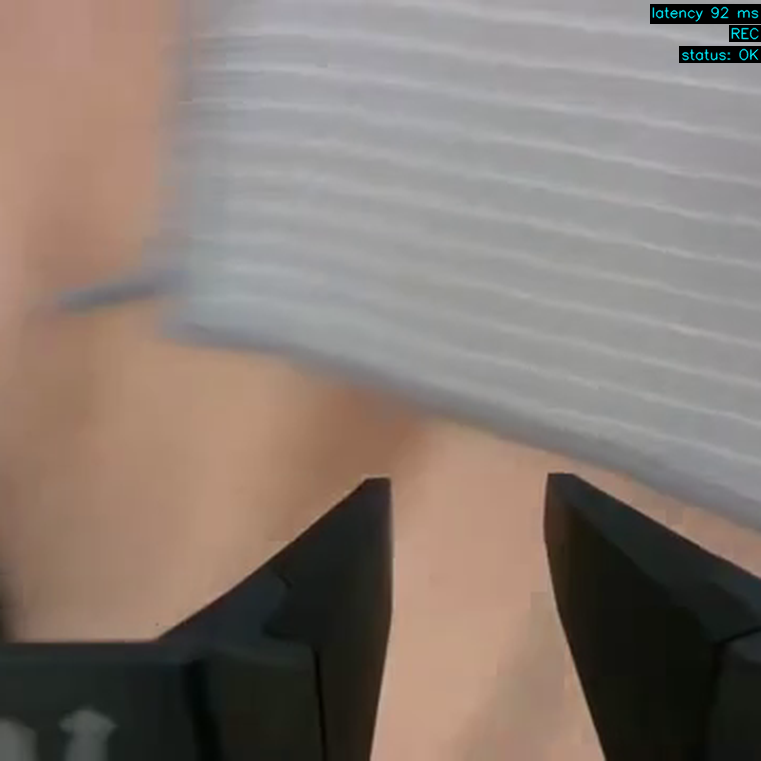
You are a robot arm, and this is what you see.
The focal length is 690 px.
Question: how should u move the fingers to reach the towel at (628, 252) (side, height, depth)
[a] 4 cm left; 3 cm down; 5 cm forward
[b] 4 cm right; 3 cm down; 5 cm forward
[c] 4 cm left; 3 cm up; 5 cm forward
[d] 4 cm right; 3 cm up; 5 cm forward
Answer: [d] 4 cm right; 3 cm up; 5 cm forward

